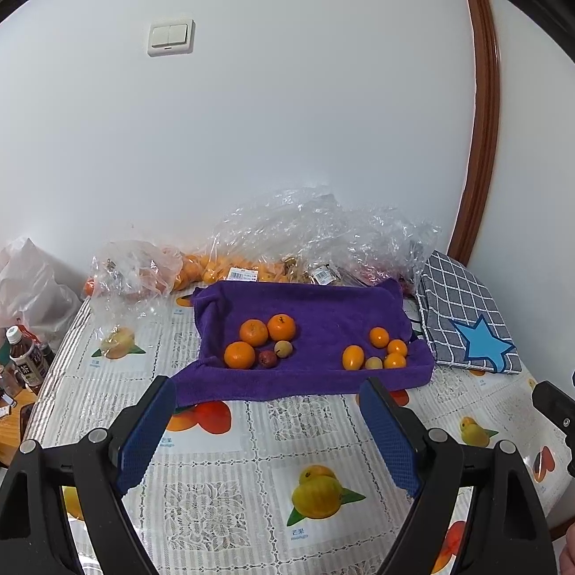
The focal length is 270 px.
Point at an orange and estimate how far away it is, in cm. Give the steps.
Location: (239, 356)
Edges: (224, 355), (254, 355)
Apparent span = 254 − 224 = 30 px
True span ≈ 4.0 cm
Depth = focal length × true span ÷ apparent span = 270 × 4.0 ÷ 30 = 36.0 cm
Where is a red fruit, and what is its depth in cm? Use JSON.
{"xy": [211, 416], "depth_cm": 30.1}
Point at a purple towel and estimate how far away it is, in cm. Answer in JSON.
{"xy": [334, 318], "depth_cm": 46.5}
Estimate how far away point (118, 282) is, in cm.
41.7
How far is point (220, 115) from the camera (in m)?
0.435
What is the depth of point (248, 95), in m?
0.418
